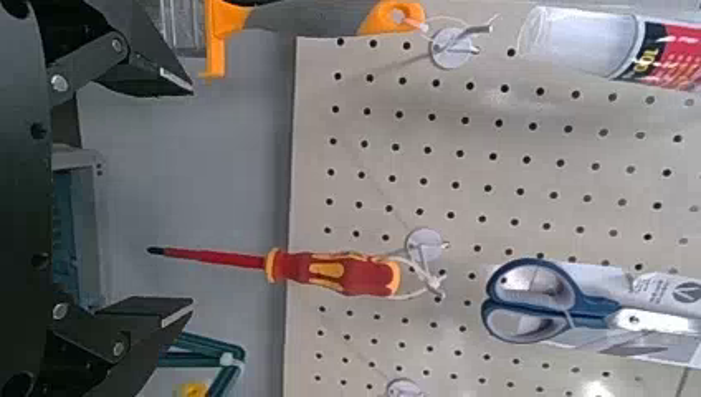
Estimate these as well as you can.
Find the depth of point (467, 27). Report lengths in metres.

About 0.298 meters

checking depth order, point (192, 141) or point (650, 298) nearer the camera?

Point (650, 298)

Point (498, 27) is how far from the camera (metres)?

About 0.296 meters

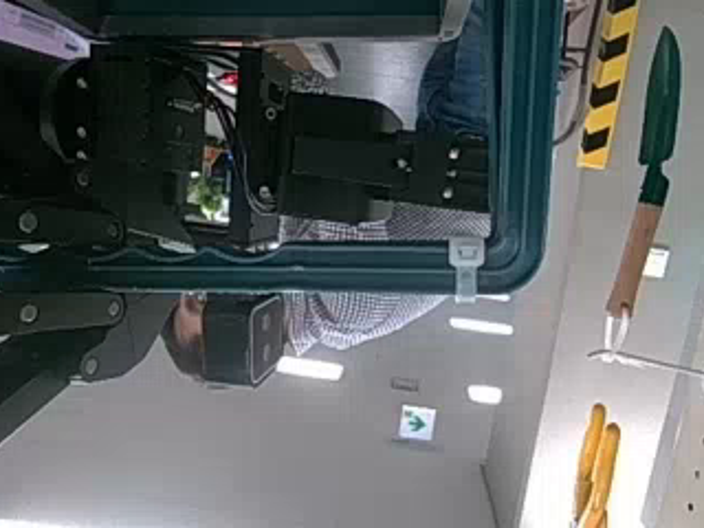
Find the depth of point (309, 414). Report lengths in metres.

About 3.619 meters

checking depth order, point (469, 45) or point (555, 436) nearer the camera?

Point (469, 45)

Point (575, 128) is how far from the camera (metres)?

About 2.304 meters

